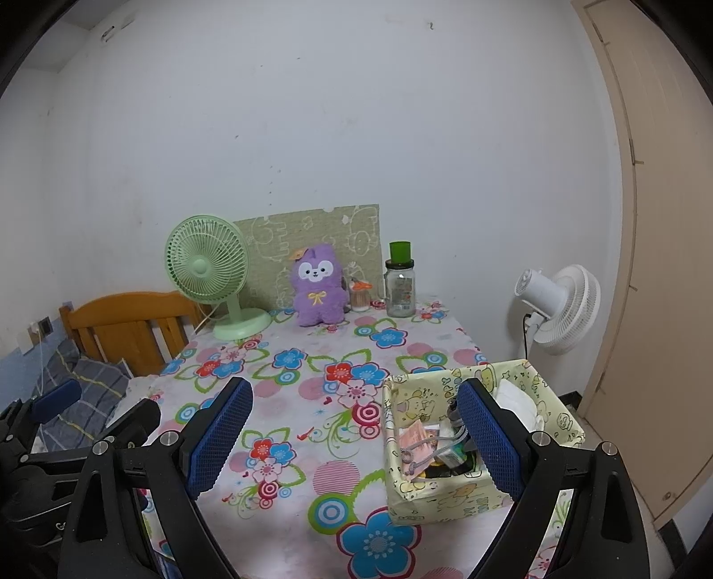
Project the centers of the white fan and the purple plush toy onto the image's horizontal axis. Which end of the resulting interval, left or right, comes from the white fan? Answer: Right
To drag the white fan toward the middle of the image, which side of it do you hold, right or left? Answer: Left
